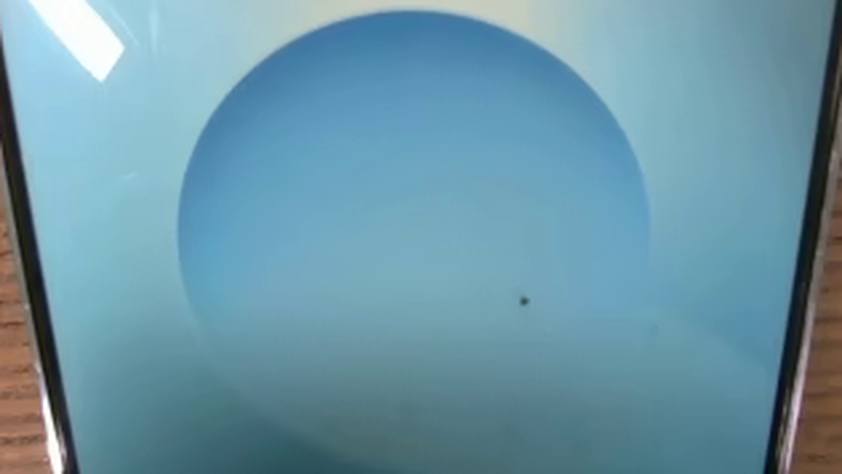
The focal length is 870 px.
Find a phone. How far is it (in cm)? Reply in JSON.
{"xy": [414, 41], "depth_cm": 7.0}
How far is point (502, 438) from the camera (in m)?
0.081
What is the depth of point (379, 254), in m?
0.075
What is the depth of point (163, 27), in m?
0.069
